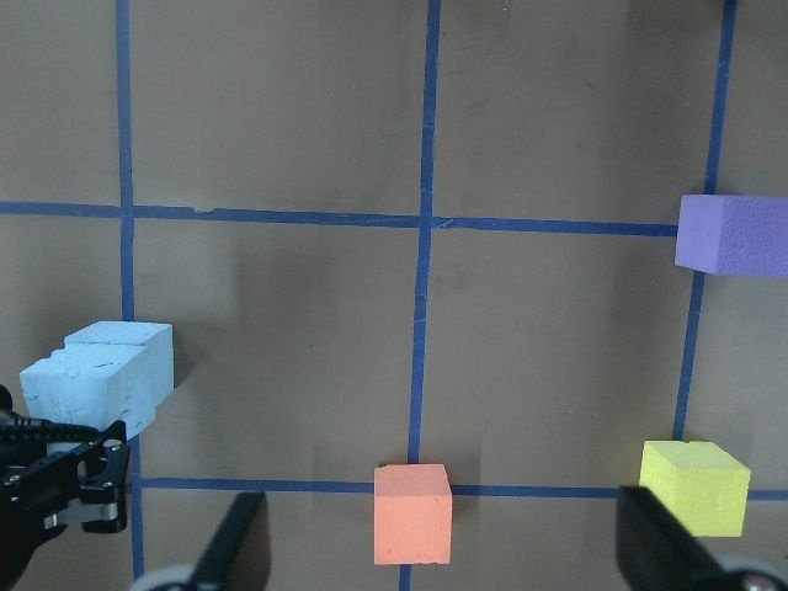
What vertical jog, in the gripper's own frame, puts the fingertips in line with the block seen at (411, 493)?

Down by 5.3in

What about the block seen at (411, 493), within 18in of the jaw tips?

Yes

